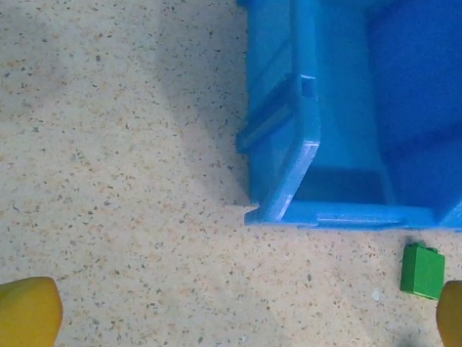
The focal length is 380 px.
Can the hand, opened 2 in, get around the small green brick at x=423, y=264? yep
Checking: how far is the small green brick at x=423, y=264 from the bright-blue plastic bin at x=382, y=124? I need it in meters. roughly 0.128 m
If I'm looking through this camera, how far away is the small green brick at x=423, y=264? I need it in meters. roughly 0.320 m
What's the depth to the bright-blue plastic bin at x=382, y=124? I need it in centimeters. roughly 35.3 cm
